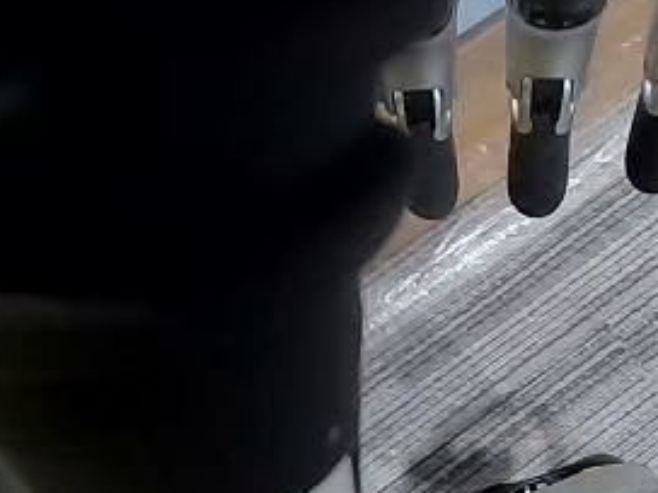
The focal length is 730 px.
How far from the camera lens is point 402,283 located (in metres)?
0.586

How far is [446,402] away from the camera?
0.543 meters

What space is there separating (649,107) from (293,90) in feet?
0.458

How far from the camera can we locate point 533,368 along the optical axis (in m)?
0.532

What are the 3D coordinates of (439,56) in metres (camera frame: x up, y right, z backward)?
(0.037, 0.022, -0.146)

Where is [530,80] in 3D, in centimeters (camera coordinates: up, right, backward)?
(3.5, 4.2, -15.3)

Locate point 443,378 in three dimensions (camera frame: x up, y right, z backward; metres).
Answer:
(-0.100, 0.087, -0.550)

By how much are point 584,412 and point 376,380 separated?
161mm

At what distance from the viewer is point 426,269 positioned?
58.5 centimetres

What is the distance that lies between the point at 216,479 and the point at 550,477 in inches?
18.56

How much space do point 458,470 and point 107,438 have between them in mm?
491

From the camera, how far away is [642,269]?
535mm

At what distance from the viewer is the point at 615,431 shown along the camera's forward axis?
500 mm

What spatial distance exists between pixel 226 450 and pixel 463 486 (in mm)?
486

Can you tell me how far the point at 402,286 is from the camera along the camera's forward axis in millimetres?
586

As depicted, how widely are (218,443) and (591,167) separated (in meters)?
0.558

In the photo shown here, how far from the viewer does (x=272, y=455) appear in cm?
7.0

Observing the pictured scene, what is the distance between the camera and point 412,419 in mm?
545
